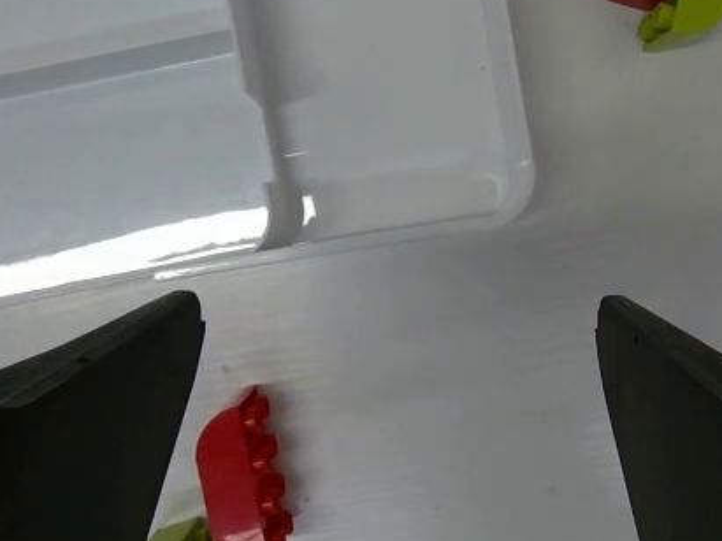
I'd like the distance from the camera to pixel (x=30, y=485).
93 millimeters

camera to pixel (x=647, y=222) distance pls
270 millimeters

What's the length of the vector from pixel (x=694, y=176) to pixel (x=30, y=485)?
257 millimeters

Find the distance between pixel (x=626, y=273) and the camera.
273 millimeters

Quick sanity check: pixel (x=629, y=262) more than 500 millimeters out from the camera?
no

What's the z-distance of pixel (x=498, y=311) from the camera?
278 millimeters

